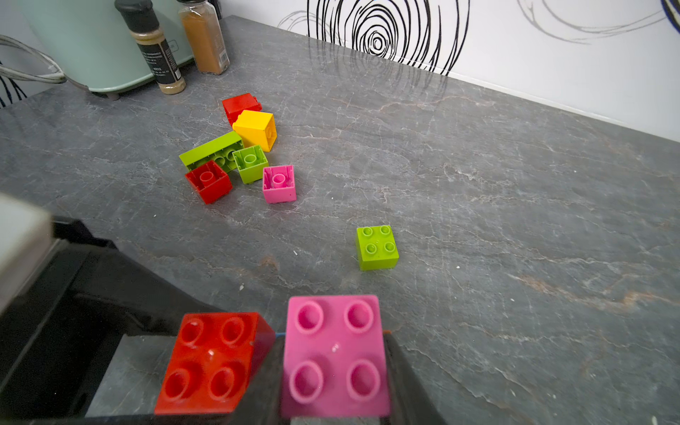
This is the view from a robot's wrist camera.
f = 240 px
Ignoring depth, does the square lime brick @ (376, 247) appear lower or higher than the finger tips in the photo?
higher
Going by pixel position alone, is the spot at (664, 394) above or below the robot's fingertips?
below
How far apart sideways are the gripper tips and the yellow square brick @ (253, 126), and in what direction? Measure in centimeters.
9.7 cm to the left
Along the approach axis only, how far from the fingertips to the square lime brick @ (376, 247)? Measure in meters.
0.110 m
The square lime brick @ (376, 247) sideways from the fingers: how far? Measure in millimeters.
36 mm to the right
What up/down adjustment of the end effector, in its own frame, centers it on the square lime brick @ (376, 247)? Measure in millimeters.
30 mm down
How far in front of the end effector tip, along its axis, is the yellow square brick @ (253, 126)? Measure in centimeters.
23.2 cm
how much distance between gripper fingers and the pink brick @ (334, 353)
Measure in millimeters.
25 mm
